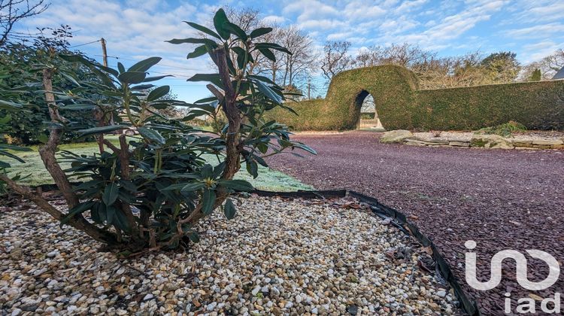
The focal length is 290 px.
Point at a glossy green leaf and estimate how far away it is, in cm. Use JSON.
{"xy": [101, 129], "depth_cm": 94.6}
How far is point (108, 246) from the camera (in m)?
1.253
